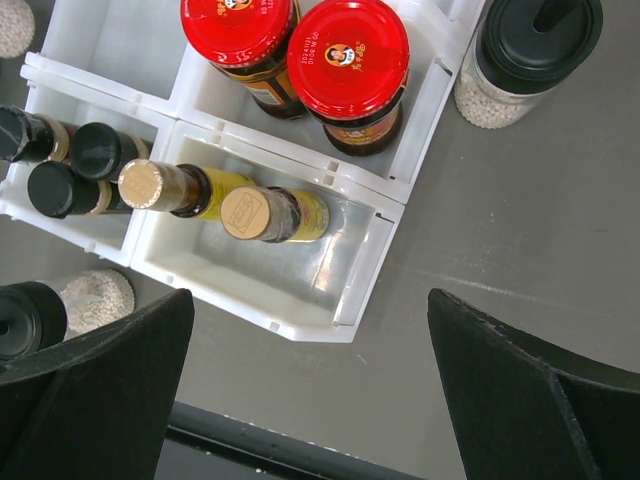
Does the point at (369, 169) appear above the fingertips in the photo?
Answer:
yes
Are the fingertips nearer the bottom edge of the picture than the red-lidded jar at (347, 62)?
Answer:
yes
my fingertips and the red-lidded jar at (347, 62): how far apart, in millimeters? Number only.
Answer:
131
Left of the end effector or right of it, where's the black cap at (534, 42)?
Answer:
right
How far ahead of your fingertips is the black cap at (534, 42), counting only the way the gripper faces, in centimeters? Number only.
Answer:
14.4
